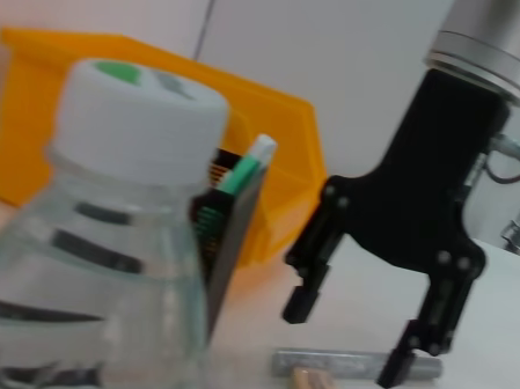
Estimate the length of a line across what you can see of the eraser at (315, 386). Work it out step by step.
Real size ≈ 2.4 cm
Edges: (290, 386), (335, 386)
Size in pixels = 335 - 290 = 45 px
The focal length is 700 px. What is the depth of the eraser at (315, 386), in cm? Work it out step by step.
Depth = focal length * real size / size in pixels = 700 * 2.4 / 45 = 37.3 cm
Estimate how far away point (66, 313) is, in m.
0.13
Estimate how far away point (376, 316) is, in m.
0.50
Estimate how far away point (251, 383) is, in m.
0.37
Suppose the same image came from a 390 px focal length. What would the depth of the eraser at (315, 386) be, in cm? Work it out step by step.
Depth = focal length * real size / size in pixels = 390 * 2.4 / 45 = 20.8 cm
